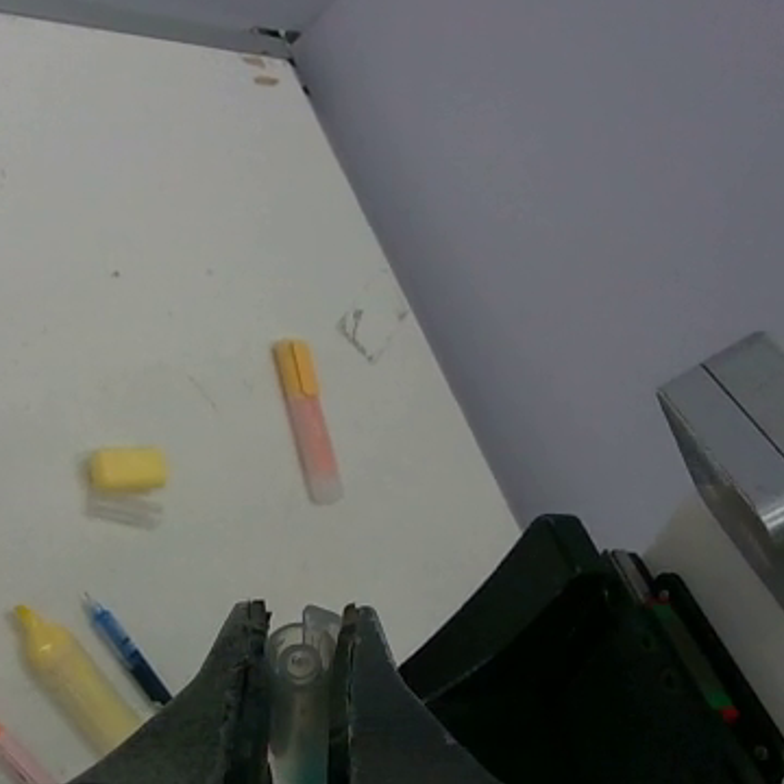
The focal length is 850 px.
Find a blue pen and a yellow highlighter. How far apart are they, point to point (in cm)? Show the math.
Blue pen: at (103, 621), depth ≈ 42.9 cm
Yellow highlighter: at (292, 351), depth ≈ 59.2 cm
Difference in the image plane ≈ 18.0 cm
Depth difference = 59.2 − 42.9 = 16.3 cm
Distance = √(difference in the image plane² + depth difference²) = √(18.0² + 16.3²) = 24.3 cm
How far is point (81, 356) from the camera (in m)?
0.483
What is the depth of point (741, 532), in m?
0.155
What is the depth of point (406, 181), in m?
0.776
